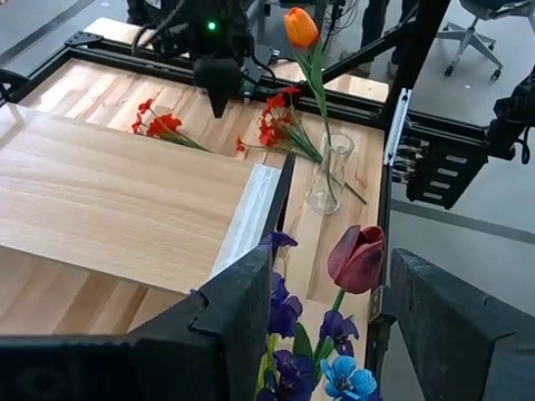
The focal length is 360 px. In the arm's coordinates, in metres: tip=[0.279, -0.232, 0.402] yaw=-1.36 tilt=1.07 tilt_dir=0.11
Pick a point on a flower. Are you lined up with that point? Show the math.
Flower: at (357, 256)
Going straight down, the gripper lands at: (277, 389)
Error right in the picture ≈ 0.040 m
Error up in the picture ≈ 0.064 m
Picture right, in the arm's axes = (cos(yaw), sin(yaw)) = (cos(-1.36), sin(-1.36)) = (0.209, -0.978)
Picture up, in the arm's axes = (-sin(yaw), cos(yaw)) = (0.978, 0.209)
Move = error right × picture right + error up × picture up = 0.040 × (0.209, -0.978) + 0.064 × (0.978, 0.209) = (0.071, -0.026) m
New position = tip + move = (0.279, -0.232) + (0.071, -0.026) = (0.350, -0.258) m
Length of the move = √(0.071² + (-0.026)²) = 0.076 m
Lined up (within 0.02 m)? 0.076 ≥ 0.02, so no
